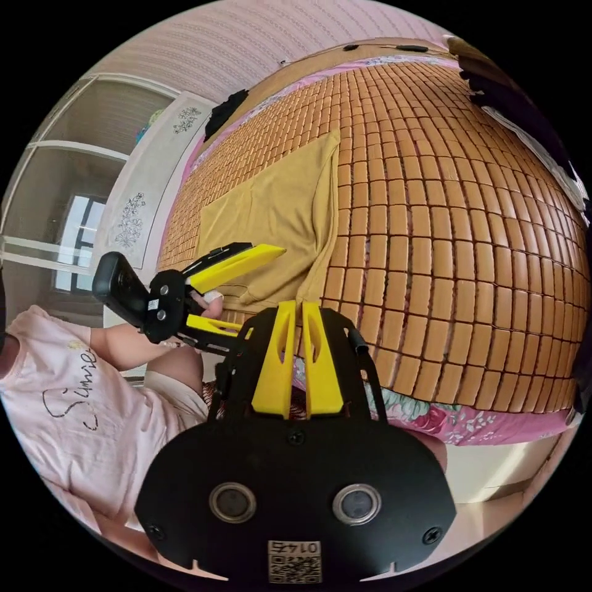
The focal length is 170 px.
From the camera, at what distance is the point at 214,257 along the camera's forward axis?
0.566 feet

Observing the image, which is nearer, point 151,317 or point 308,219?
point 151,317

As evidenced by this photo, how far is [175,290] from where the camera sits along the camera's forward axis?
0.155 meters

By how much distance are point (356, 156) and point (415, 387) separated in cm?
28.1

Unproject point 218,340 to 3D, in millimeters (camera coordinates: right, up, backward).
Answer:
(-72, -33, -144)

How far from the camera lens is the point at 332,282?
189 millimetres

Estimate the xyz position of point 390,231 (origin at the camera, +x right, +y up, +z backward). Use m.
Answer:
(0.094, 0.072, -0.152)

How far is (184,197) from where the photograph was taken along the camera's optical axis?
0.704 metres

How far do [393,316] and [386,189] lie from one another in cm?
14.1

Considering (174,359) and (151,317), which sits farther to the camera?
(174,359)

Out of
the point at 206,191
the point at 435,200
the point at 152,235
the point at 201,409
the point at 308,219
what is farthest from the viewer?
the point at 152,235

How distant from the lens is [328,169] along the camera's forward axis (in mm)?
188

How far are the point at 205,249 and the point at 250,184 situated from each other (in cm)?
19.5

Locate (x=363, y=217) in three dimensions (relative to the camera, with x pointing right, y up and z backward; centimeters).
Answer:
(7.2, 9.4, -17.0)

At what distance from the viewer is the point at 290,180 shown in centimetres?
22.9

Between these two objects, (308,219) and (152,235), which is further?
(152,235)

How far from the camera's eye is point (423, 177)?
0.128 metres

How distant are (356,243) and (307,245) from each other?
0.062 metres

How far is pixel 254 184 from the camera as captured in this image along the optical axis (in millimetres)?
286

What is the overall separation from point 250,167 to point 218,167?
0.256m

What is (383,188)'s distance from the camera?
156 mm

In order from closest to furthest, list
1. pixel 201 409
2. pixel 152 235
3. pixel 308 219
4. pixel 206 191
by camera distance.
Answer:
pixel 308 219
pixel 201 409
pixel 206 191
pixel 152 235

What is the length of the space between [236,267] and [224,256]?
0.020 meters
